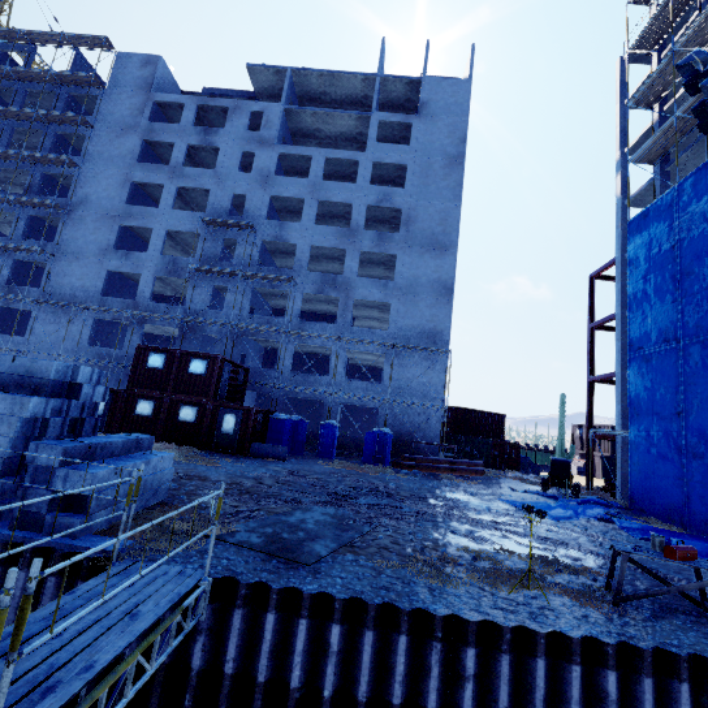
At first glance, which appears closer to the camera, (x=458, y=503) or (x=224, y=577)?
(x=224, y=577)

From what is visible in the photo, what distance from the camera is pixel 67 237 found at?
3364 cm

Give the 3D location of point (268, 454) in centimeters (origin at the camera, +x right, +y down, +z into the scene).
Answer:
(-461, 538, 2285)

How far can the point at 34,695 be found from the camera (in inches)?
147

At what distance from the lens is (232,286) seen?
32.4 m

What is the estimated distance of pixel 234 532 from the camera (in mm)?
8909

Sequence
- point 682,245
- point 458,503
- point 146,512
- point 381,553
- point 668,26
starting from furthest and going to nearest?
1. point 668,26
2. point 682,245
3. point 458,503
4. point 146,512
5. point 381,553

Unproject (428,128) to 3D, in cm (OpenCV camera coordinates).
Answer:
(631, -1912, 3406)

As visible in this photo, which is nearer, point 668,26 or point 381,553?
point 381,553

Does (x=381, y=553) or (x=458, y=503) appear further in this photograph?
(x=458, y=503)

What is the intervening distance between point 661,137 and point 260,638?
29.3 meters

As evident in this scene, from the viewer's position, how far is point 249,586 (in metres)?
6.66

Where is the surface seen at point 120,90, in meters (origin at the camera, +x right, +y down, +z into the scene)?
(-20.89, -23.60, 35.76)

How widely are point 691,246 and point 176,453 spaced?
992 inches

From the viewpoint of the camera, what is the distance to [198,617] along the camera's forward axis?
639cm

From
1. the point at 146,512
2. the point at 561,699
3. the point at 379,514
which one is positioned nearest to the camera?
the point at 561,699

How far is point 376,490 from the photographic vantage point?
17792 millimetres

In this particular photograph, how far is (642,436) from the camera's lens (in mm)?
21122

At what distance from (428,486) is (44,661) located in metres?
18.9

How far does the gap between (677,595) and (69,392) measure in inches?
539

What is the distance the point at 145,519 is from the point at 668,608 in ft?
33.9

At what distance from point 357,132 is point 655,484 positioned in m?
34.3

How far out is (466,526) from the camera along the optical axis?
1289 centimetres
